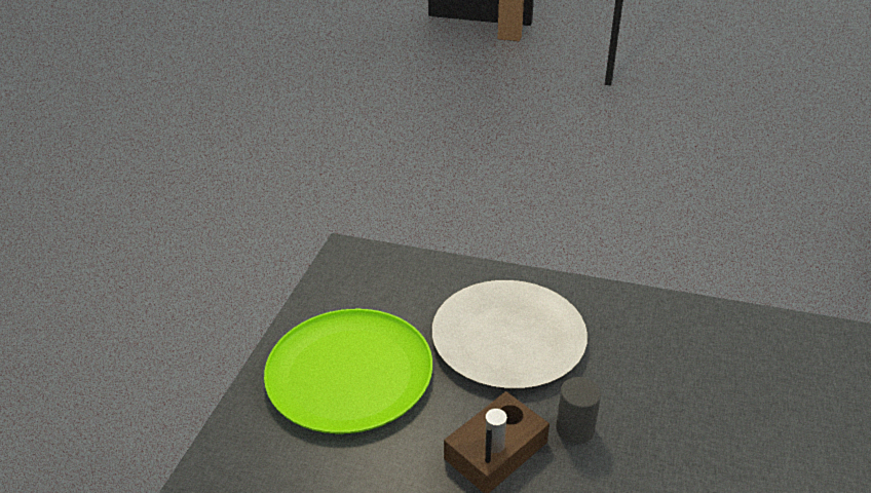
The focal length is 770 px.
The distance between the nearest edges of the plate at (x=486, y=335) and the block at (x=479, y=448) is 2.3 cm.
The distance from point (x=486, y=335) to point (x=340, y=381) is 22.1 cm.
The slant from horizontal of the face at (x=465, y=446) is 0°.
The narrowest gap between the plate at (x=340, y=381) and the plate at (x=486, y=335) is 0.8 cm.
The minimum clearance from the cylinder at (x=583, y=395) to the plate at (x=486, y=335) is 4.5 cm.
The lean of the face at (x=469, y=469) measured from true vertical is 1°.
